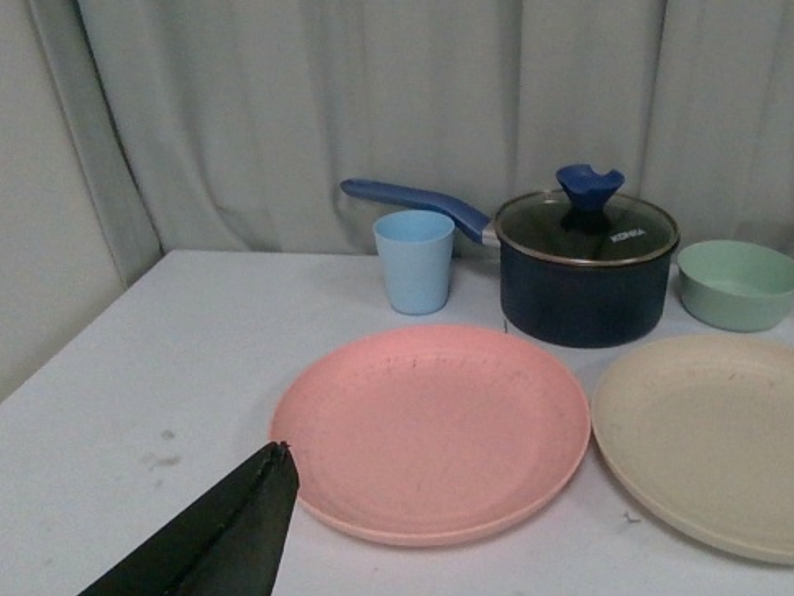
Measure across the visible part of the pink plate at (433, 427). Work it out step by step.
Actual size: about 21.9 cm
Edges: (269, 435), (589, 435)
Size in pixels = 589 - 269 = 320 px
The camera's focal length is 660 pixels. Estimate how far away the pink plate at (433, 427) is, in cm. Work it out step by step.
Distance from the camera = focal length * actual size / size in pixels = 660 * 21.9 / 320 = 45.2 cm
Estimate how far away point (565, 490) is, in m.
0.441
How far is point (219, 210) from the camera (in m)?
0.717
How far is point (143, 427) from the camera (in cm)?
50.1
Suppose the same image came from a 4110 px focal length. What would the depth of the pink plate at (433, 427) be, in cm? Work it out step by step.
Distance from the camera = focal length * actual size / size in pixels = 4110 * 21.9 / 320 = 281.3 cm
